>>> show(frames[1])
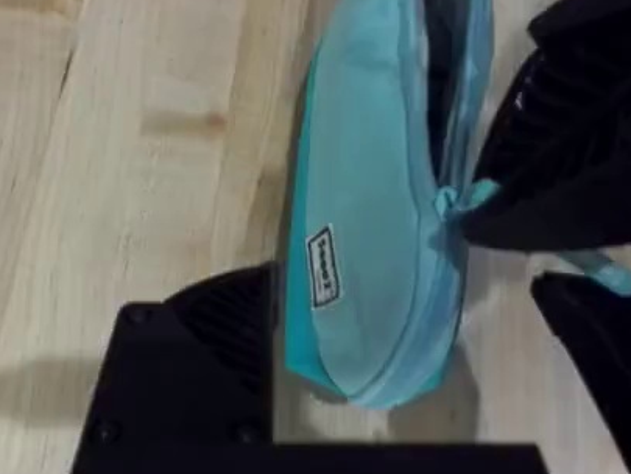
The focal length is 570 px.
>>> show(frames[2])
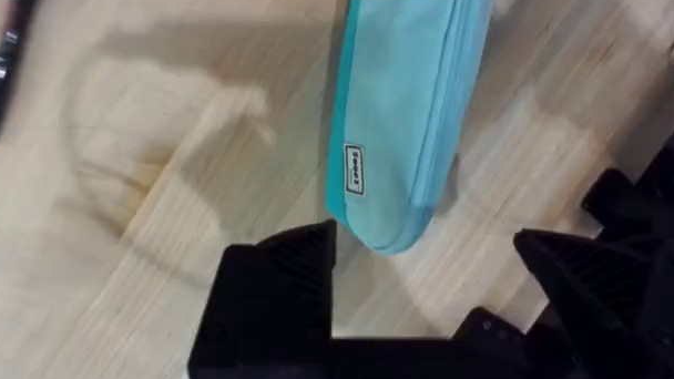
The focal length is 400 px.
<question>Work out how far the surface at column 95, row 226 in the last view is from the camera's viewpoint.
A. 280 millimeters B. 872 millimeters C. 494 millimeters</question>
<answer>A</answer>
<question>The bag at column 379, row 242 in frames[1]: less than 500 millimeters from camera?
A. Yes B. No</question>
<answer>A</answer>
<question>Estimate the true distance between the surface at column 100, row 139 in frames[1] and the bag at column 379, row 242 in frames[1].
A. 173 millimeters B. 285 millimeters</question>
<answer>A</answer>
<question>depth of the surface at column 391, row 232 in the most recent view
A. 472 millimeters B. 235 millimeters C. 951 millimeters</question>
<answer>B</answer>
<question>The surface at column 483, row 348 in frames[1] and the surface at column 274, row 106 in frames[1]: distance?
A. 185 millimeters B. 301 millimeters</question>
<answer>A</answer>
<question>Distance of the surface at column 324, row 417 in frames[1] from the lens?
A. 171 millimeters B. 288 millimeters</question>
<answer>B</answer>
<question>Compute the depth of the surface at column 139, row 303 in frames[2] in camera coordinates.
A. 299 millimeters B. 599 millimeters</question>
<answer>A</answer>
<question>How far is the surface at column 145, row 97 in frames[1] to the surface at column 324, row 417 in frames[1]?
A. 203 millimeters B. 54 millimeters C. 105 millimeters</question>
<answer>A</answer>
